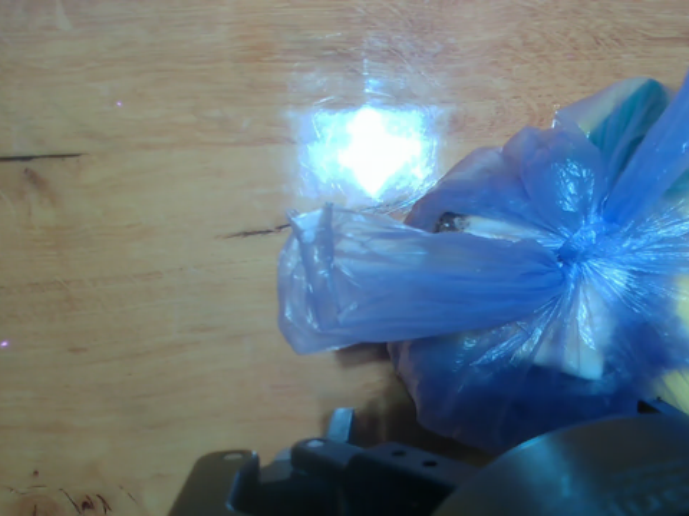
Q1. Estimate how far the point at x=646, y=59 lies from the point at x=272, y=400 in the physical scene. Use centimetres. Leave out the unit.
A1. 33.3

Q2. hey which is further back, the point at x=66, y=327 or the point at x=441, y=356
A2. point at x=66, y=327

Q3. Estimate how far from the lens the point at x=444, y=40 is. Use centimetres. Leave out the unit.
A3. 42.6

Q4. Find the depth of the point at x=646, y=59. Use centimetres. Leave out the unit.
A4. 41.8

